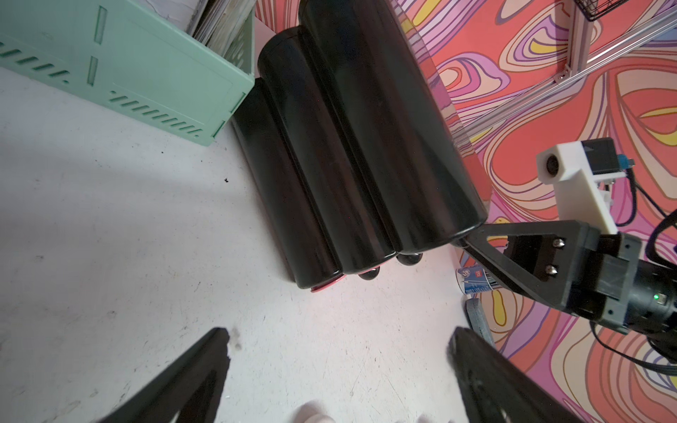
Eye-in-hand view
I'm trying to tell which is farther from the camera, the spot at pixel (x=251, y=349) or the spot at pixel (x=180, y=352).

the spot at pixel (x=251, y=349)

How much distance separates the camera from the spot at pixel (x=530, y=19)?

0.526 meters

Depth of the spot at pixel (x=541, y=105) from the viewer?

0.700 meters

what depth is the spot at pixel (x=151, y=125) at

0.198 meters

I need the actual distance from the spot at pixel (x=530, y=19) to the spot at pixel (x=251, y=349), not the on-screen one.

0.782 meters

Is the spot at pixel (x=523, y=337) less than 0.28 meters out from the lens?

no

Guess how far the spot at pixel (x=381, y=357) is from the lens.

0.306 meters

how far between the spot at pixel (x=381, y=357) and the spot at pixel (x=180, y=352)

0.237 meters

